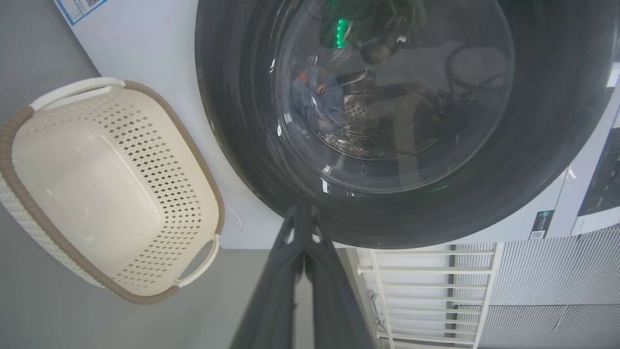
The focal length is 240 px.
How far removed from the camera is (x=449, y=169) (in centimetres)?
32.6

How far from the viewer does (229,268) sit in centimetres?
63.6

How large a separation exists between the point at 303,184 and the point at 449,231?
228 mm

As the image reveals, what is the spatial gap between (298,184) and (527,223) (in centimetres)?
35.1

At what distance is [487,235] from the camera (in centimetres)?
37.5

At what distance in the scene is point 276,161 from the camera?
369 millimetres

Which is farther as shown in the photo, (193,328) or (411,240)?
(193,328)

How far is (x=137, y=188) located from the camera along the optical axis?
44.4cm

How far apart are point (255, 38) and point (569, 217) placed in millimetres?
502

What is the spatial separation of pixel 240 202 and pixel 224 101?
22.8 cm

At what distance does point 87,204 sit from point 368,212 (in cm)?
44.8

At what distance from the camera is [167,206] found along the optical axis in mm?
469

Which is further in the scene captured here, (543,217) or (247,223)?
(247,223)

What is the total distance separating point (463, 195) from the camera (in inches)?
12.75

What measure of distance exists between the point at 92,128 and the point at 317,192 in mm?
384

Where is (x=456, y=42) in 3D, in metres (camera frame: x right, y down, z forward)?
(0.169, -0.145, 0.267)

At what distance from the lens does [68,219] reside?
33.7cm

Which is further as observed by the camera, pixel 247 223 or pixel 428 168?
pixel 247 223

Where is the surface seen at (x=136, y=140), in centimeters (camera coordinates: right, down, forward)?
(-30.5, -5.1, 41.1)

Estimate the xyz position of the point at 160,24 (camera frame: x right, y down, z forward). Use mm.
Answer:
(-205, -199, 316)

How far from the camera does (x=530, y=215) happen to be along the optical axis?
1.103ft
